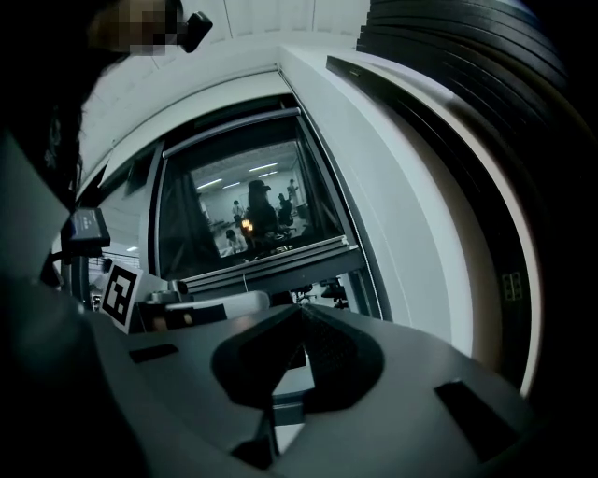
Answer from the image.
Prompt: What's the z-distance of the spot at <254, 134> from the camera? Tell me briefly.
Response: I'd say 62.4 cm.

Prompt: How far is the spot at <207, 263> from where the picture was taken? Tell me briefly.
Response: It's roughly 50.0 cm from the lens.

Prompt: What's the range from the camera to the spot at <377, 245>? Tell me briefly.
Response: 42.6 cm or so.

Prompt: Estimate depth: the spot at <344, 241>. Tell me briefly.
Response: Its depth is about 49.7 cm.

